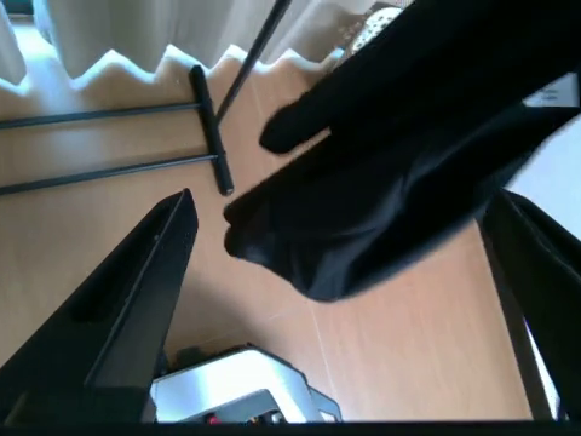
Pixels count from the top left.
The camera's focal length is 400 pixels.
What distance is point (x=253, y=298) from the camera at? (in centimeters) 118.9
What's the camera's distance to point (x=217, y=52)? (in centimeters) 117.4
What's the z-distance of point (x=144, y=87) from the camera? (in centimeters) 118.1
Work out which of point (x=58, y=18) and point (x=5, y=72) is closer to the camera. point (x=58, y=18)
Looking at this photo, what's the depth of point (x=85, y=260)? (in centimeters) 104.5
